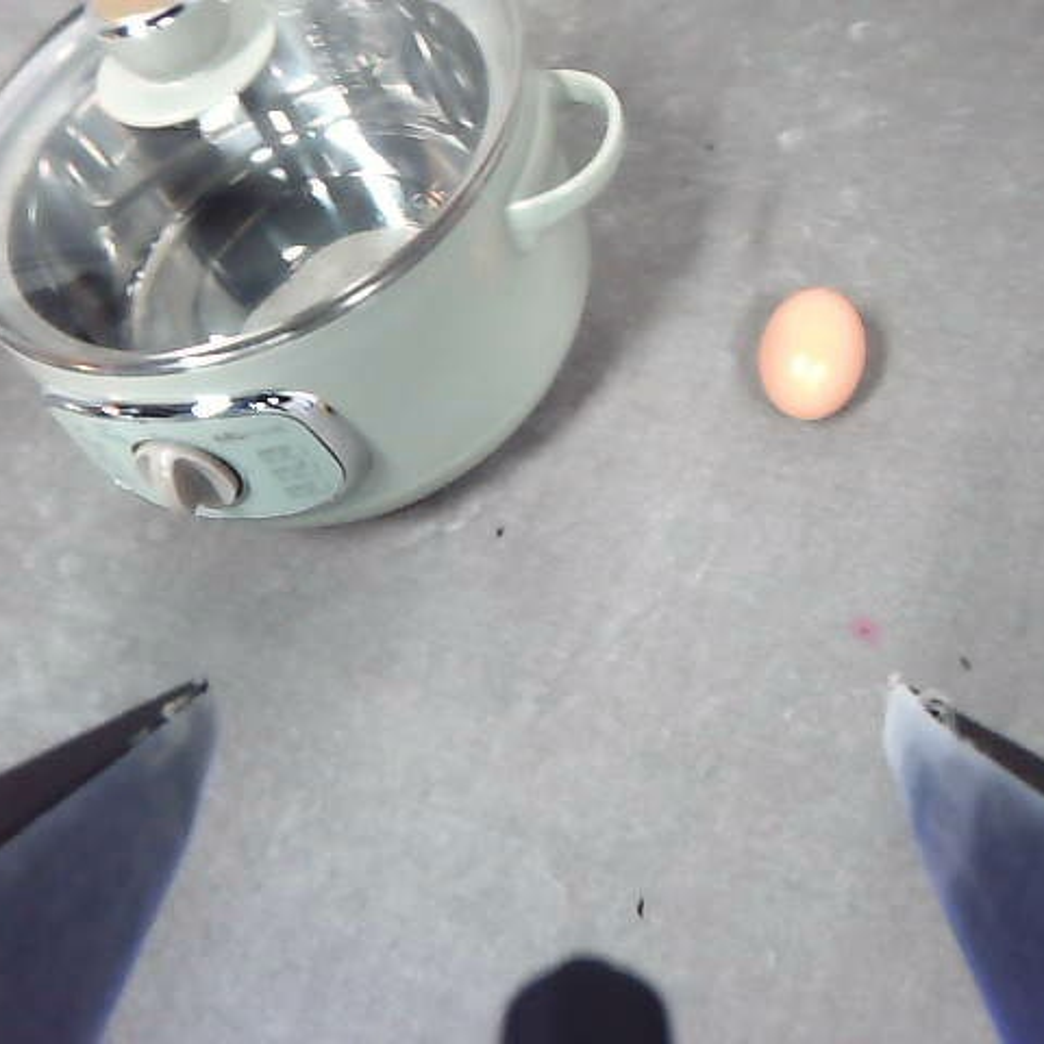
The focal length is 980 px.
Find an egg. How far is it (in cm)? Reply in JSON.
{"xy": [812, 353], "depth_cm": 39.7}
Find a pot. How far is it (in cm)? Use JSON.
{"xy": [329, 325], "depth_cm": 32.7}
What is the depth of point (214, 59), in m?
0.346
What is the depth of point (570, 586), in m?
0.409
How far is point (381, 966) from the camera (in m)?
0.356
